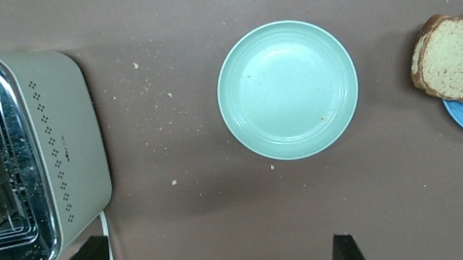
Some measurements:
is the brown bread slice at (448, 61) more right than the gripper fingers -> Yes
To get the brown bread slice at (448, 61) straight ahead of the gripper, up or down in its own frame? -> Up
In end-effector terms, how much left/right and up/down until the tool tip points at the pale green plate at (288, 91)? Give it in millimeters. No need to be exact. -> 70 mm right and 41 mm up
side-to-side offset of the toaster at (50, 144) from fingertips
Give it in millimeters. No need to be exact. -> 206 mm left
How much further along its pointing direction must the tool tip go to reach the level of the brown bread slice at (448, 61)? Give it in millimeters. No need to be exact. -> Approximately 342 mm
